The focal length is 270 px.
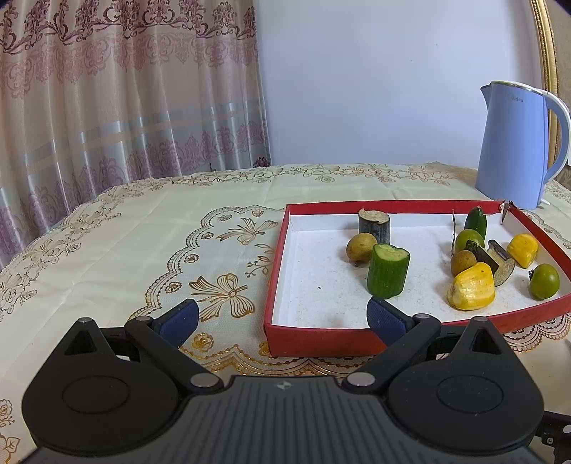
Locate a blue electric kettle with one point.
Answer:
(514,146)

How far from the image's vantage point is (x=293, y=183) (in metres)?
0.474

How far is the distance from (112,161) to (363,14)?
3.711 ft

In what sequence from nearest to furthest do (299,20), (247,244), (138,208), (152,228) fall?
(247,244)
(152,228)
(138,208)
(299,20)

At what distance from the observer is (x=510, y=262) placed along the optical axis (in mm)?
184

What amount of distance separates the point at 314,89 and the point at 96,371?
1.257 meters

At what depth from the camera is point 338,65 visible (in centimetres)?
97.1

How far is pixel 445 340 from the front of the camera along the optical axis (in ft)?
0.263

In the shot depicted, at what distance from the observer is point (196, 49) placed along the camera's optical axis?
2.722ft

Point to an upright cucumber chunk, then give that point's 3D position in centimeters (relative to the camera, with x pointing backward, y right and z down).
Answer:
(388, 270), at (-20.0, 8.3, 2.6)

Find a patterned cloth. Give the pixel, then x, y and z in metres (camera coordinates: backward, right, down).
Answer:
(143, 250), at (-0.315, -0.184, 0.017)

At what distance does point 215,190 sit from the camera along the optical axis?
0.485 metres

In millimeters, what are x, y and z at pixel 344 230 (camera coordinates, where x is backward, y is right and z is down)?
(-313, 73, -9)

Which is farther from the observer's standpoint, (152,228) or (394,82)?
(394,82)

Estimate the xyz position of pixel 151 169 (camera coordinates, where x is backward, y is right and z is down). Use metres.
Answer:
(-0.882, -0.490, -0.252)

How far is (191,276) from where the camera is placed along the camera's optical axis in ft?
0.862

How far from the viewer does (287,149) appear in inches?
50.31

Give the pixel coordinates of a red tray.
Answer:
(321,337)

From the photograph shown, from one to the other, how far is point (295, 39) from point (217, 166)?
2.301 ft

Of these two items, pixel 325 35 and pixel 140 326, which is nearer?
pixel 140 326

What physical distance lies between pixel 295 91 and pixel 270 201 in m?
0.939
